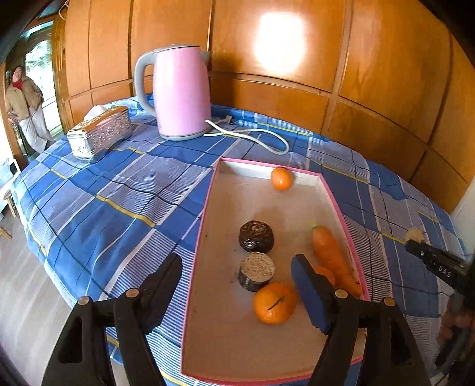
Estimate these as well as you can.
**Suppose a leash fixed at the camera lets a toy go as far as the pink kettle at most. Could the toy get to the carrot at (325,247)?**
yes

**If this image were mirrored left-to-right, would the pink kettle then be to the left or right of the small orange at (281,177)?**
right

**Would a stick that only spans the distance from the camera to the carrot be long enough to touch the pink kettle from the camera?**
no

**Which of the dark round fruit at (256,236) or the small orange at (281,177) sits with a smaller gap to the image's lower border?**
the dark round fruit

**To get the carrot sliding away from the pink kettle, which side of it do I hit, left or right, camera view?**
left

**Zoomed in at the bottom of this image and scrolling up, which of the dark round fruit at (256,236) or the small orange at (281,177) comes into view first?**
the dark round fruit

